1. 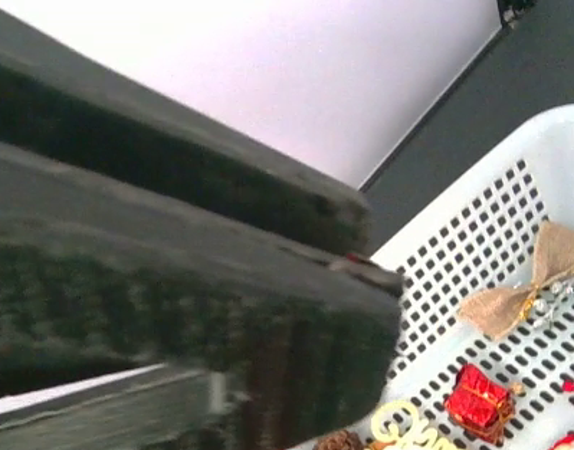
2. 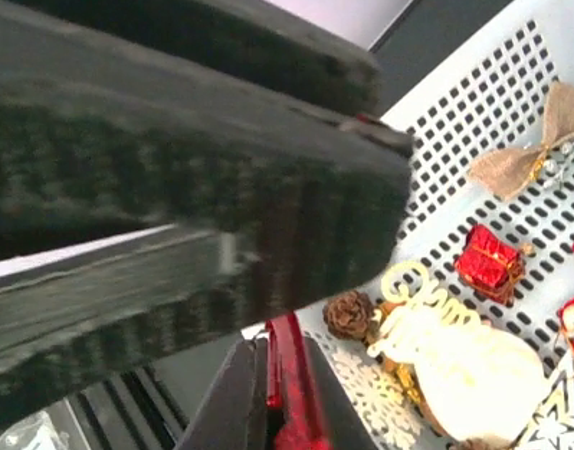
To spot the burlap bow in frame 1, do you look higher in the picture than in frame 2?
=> No.
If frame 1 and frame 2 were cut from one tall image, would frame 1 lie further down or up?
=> Up.
